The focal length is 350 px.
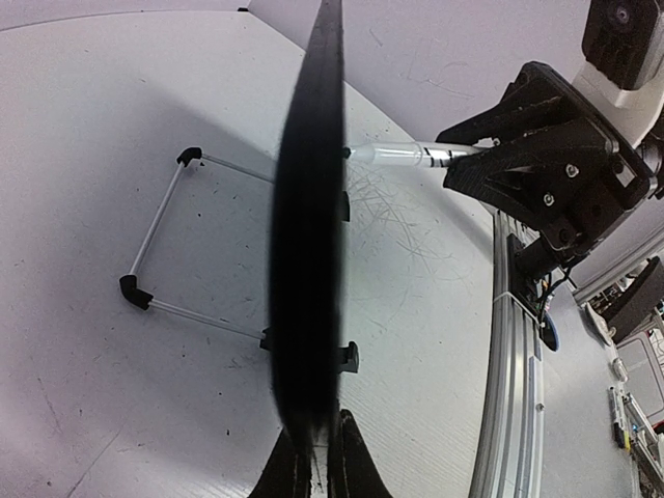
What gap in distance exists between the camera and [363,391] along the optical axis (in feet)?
0.856

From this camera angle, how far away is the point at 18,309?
15.4 centimetres

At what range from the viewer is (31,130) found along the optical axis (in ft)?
0.727

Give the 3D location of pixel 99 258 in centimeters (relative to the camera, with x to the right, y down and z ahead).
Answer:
(-15.2, 1.1, 20.6)

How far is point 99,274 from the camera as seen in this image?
0.200 meters

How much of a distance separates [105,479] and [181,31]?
0.575 m

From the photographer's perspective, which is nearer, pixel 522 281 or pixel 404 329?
pixel 404 329

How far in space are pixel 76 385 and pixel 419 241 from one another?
0.400 meters

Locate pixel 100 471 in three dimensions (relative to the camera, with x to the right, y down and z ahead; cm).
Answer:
(-11.8, 12.1, 13.4)

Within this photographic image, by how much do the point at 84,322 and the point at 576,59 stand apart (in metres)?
0.801

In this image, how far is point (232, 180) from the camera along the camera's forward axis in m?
0.324

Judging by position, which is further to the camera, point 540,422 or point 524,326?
point 524,326

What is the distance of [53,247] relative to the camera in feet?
0.620

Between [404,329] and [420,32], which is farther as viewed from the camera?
[420,32]

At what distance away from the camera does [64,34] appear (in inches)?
12.23

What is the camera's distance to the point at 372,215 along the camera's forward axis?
1.380 feet

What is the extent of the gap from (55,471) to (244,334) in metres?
0.155

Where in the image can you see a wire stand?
[160, 216]
